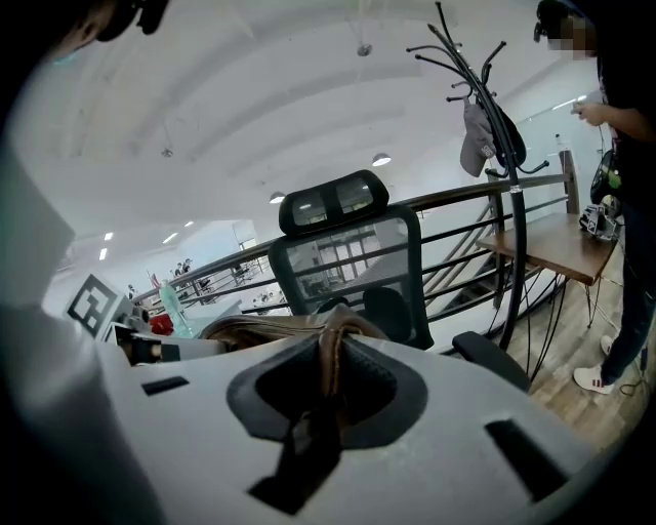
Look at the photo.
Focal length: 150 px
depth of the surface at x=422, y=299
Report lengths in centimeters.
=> 44.3 centimeters
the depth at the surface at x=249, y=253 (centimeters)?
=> 85.8 centimeters
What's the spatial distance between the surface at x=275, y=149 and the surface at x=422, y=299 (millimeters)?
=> 4384 millimeters
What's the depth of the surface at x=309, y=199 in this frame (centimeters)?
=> 51.0 centimeters
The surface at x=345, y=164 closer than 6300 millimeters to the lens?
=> yes
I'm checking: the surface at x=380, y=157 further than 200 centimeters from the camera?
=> yes
